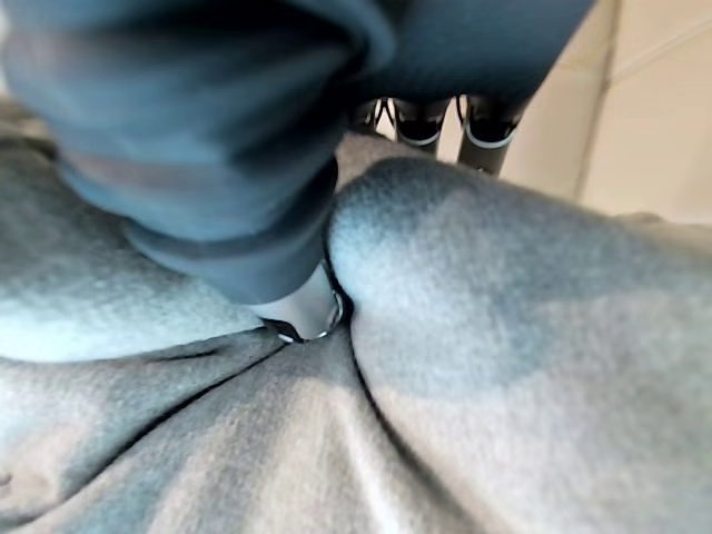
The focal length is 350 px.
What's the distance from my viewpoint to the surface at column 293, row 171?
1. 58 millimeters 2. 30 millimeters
1
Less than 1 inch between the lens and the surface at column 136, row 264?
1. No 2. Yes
1
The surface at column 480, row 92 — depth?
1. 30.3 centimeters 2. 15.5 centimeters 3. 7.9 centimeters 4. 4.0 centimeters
3
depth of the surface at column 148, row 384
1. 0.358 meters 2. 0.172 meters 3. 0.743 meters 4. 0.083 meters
4
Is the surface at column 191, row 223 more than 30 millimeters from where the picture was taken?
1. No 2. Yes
2
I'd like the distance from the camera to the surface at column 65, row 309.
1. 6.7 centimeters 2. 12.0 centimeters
1
